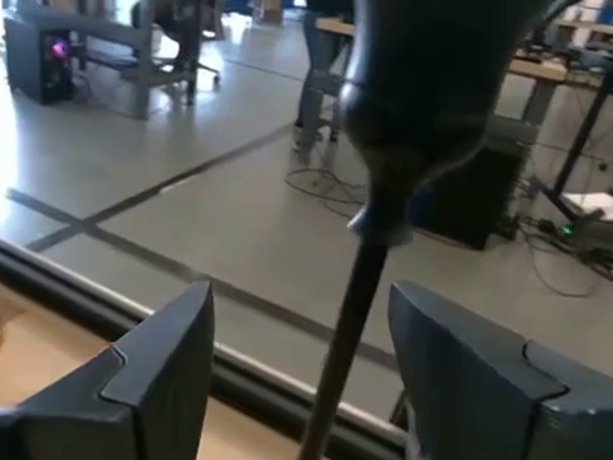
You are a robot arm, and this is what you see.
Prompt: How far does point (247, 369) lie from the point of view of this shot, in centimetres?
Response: 30.0 centimetres

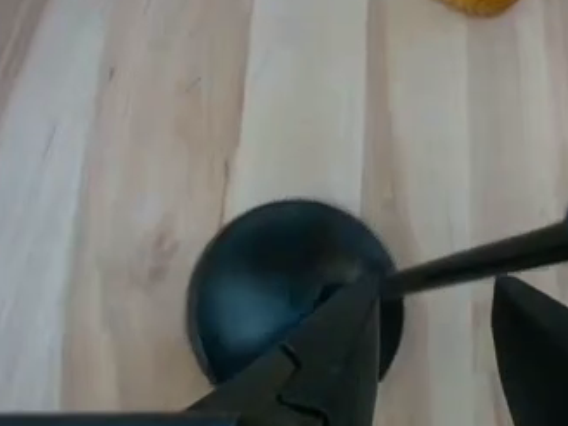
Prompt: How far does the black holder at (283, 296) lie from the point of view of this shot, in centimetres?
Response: 16.6 centimetres

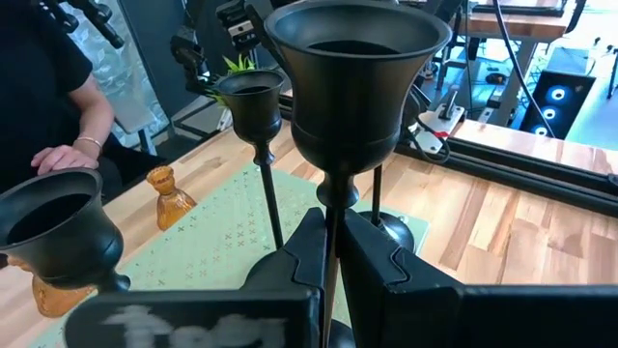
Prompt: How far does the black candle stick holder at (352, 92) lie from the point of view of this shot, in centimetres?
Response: 7.3 centimetres

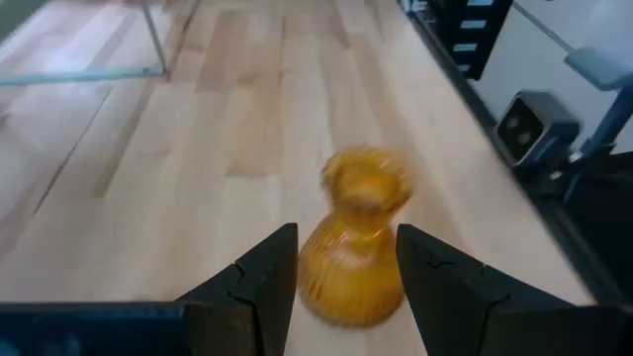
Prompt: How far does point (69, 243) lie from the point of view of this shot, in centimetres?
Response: 21.1 centimetres

